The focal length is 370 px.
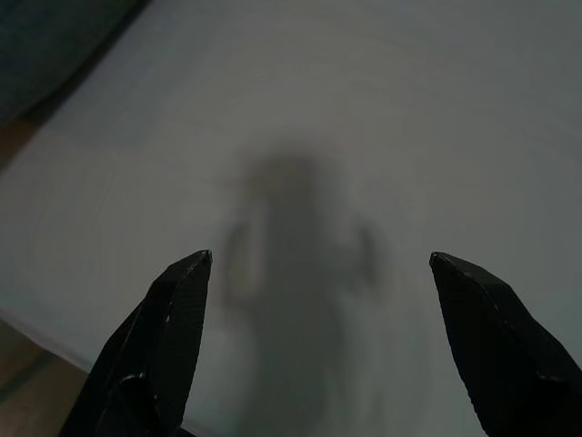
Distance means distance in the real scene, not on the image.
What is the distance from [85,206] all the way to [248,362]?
0.570ft

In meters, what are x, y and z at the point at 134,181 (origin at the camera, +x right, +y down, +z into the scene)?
(-0.122, -0.026, 0.287)

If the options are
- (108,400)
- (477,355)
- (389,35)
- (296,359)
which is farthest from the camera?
(389,35)

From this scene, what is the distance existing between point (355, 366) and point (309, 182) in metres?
0.13

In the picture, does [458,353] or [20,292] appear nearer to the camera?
[458,353]

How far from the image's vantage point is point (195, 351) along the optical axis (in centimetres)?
9.5

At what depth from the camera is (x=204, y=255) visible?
10.8 centimetres

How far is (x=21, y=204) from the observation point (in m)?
0.29

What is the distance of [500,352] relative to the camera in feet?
0.25

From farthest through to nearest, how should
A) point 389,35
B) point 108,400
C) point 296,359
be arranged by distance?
point 389,35 > point 296,359 > point 108,400

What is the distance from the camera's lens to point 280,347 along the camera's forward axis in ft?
0.78

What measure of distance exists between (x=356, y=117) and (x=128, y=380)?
0.26 m

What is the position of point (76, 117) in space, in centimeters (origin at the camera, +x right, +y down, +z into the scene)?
(-18.0, -8.1, 30.9)

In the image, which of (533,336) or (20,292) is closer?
(533,336)

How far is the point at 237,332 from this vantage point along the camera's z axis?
0.793 ft

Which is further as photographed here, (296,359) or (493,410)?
(296,359)

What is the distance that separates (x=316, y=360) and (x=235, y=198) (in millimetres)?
126

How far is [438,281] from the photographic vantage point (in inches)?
4.32

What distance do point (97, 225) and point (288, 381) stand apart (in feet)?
0.59

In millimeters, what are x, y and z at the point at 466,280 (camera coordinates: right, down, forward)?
(44, 16, 91)

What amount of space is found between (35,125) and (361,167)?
0.895 feet

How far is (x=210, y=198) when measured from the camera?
27.6 cm

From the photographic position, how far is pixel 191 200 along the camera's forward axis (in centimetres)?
27.7
